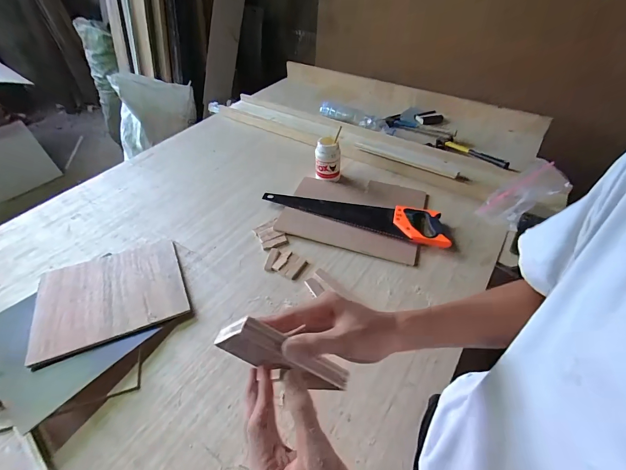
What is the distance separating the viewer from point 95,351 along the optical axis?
606 millimetres

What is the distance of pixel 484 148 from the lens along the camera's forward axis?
3.769ft

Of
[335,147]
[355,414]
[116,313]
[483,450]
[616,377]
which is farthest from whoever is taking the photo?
[335,147]

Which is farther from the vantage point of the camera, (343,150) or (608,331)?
(343,150)

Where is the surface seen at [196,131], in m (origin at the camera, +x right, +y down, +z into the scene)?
(-0.466, -0.414, 1.244)

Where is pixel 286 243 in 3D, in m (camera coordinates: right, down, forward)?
(-0.069, 0.022, 0.820)

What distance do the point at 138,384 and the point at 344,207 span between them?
0.634 metres

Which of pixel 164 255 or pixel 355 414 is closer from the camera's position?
pixel 355 414

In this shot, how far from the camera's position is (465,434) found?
0.365 m

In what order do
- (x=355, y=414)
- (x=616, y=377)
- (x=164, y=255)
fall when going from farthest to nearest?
(x=164, y=255)
(x=355, y=414)
(x=616, y=377)

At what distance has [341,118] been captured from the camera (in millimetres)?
1196

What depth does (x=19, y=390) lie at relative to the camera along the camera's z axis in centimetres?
55.6

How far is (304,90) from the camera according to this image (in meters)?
1.505

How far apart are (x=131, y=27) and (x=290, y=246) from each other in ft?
6.791

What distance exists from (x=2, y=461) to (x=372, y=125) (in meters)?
1.235

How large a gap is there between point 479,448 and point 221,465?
390 millimetres

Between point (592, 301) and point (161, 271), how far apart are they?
2.534ft

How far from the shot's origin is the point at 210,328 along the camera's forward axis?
2.172 feet

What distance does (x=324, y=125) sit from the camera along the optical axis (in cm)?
120.0

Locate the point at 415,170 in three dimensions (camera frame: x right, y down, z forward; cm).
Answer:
(31.5, -19.9, 95.6)

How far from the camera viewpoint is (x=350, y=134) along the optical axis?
112.8 cm

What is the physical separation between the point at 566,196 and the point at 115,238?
4.139 ft

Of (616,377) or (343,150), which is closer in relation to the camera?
(616,377)
